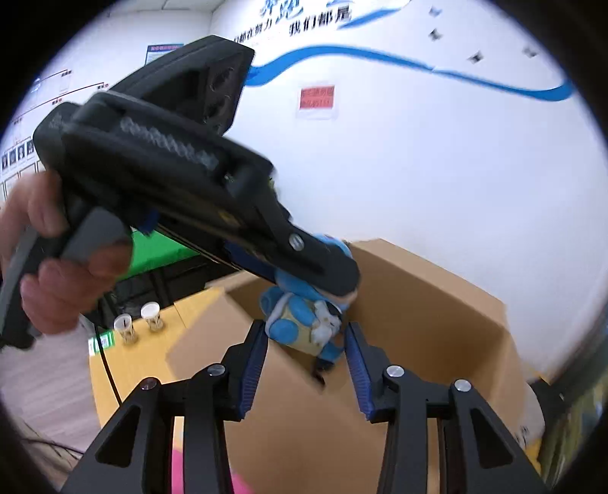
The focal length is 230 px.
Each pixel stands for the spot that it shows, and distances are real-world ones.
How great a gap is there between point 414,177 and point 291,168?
2.269 feet

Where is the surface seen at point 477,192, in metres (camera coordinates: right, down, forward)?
(0.568, -0.226, 0.585)

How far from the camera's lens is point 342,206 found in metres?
1.031

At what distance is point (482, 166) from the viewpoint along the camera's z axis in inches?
21.50

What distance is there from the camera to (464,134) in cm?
55.5

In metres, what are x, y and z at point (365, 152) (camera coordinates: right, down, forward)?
(0.254, -0.448, 0.866)

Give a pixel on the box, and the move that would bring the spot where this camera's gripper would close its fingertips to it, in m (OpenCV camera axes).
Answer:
(418, 304), offset (0.257, 0.060, 0.346)

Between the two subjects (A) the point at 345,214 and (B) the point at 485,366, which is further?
(A) the point at 345,214

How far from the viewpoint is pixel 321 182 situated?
1.084 m

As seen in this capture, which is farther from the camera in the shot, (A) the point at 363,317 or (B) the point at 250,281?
(A) the point at 363,317

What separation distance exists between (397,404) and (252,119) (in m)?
1.661

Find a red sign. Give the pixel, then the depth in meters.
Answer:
[316,100], 0.945 meters

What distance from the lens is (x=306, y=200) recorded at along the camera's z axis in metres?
1.194

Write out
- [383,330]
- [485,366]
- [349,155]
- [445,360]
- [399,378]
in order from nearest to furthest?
[399,378] < [485,366] < [445,360] < [383,330] < [349,155]

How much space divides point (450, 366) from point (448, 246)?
441mm

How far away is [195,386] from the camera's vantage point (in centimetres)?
6.8

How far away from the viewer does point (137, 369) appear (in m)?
0.493

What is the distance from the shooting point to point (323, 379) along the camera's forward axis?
21.39 inches

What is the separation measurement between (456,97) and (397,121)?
0.864ft
